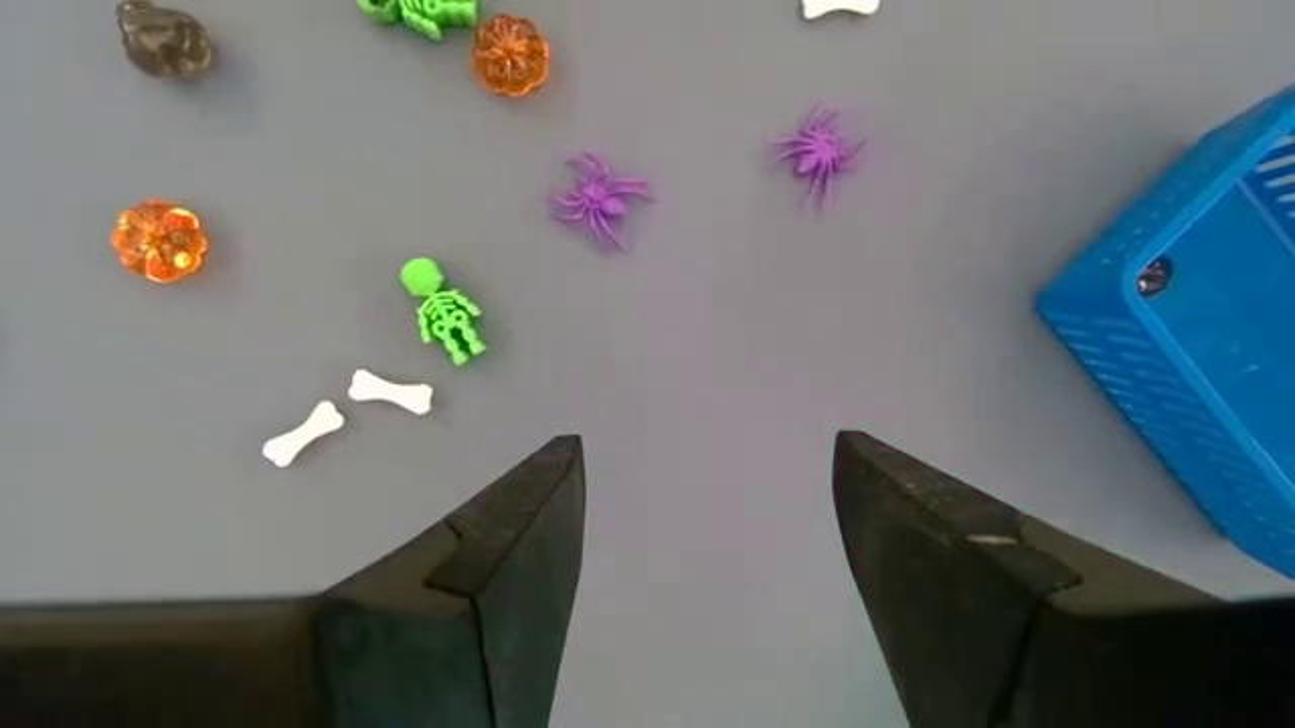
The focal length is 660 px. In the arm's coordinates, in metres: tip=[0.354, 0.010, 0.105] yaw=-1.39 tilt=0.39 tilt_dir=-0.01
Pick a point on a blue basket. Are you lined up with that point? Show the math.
Blue basket: at (1170, 342)
Going straight down, the gripper lands at: (652, 429)
Offset right in the image ≈ 0.133 m
Offset up in the image ≈ 0.027 m
Image right, in the arm's axes = (cos(yaw), sin(yaw)) = (cos(-1.39), sin(-1.39)) = (0.180, -0.984)
Image up, in the arm's axes = (-sin(yaw), cos(yaw)) = (0.984, 0.180)
Move = offset right × image right + offset up × image up = 0.133 × (0.180, -0.984) + 0.027 × (0.984, 0.180) = (0.051, -0.126) m
New position = tip + move = (0.354, 0.010) + (0.051, -0.126) = (0.405, -0.116) m
Length of the move = √(0.051² + (-0.126)²) = 0.136 m
Lined up (within 0.02 m)? 0.136 ≥ 0.02, so no
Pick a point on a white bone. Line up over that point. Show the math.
White bone: at (326, 421)
Going straight down, the gripper lands at: (652, 429)
Offset right in the image ≈ -0.101 m
Offset up in the image ≈ 0.002 m
Image right, in the arm's axes = (cos(yaw), sin(yaw)) = (cos(-1.39), sin(-1.39)) = (0.180, -0.984)
Image up, in the arm's axes = (-sin(yaw), cos(yaw)) = (0.984, 0.180)
Move = offset right × image right + offset up × image up = -0.101 × (0.180, -0.984) + 0.002 × (0.984, 0.180) = (-0.016, 0.100) m
New position = tip + move = (0.354, 0.010) + (-0.016, 0.100) = (0.338, 0.110) m
Length of the move = √((-0.016)² + 0.100²) = 0.101 m
Lined up before moving (within 0.02 m)? 0.101 ≥ 0.02, so no
